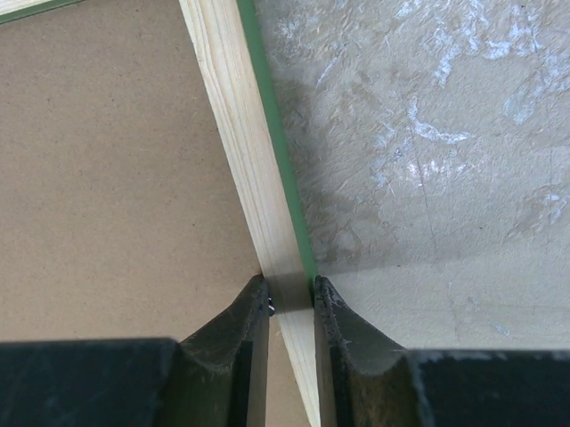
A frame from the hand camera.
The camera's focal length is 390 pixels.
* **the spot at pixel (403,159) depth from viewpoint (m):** 0.131
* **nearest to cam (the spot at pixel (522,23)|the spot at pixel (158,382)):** spot at pixel (158,382)
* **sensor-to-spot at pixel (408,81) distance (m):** 0.120
